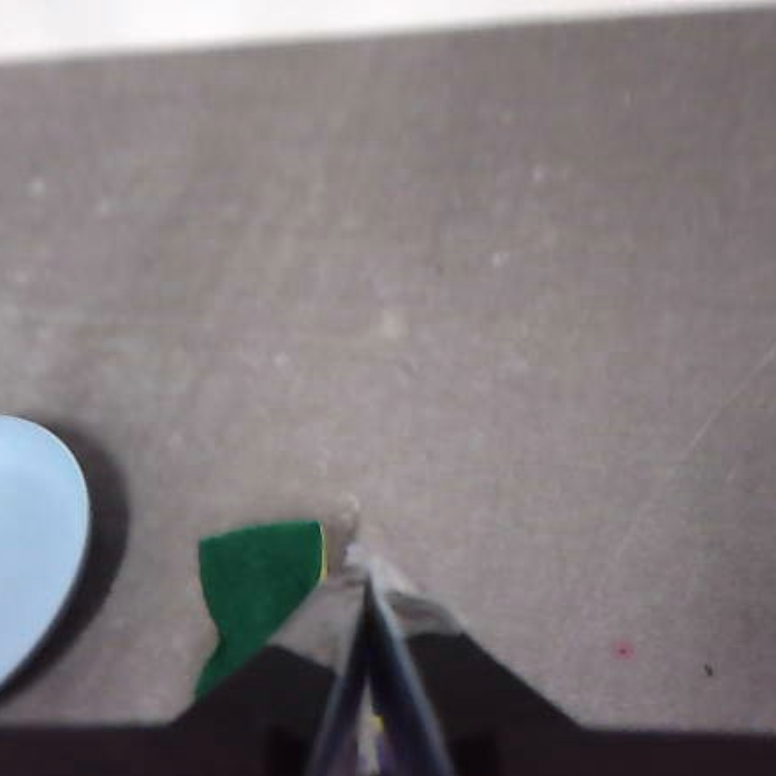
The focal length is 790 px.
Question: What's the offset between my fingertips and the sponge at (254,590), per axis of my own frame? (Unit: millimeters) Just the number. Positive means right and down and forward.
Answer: [-56, +148, +221]

